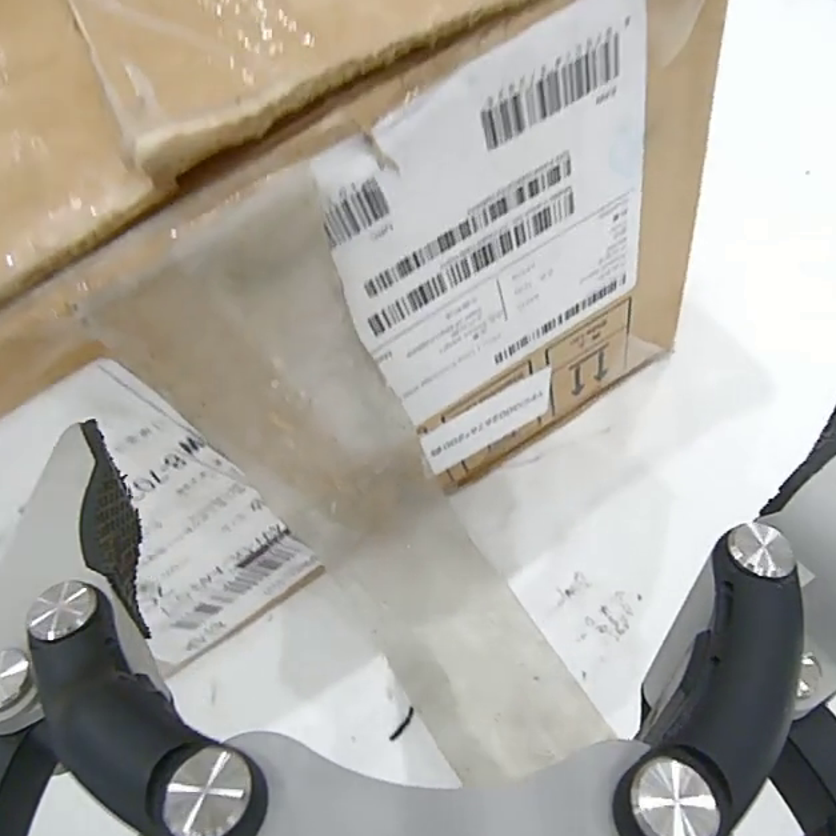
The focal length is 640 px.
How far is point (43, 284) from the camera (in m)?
0.105
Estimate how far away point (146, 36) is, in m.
0.127
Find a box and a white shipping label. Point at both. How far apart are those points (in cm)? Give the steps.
Box: at (6, 132), depth ≈ 12.4 cm
White shipping label: at (516, 406), depth ≈ 20.9 cm
Difference across the image ≈ 12.2 cm
Depth difference = 20.9 − 12.4 = 8.5 cm
Straight-line distance = √(difference across the image² + depth difference²) = √(12.2² + 8.5²) = 14.9 cm
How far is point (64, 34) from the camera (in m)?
0.142
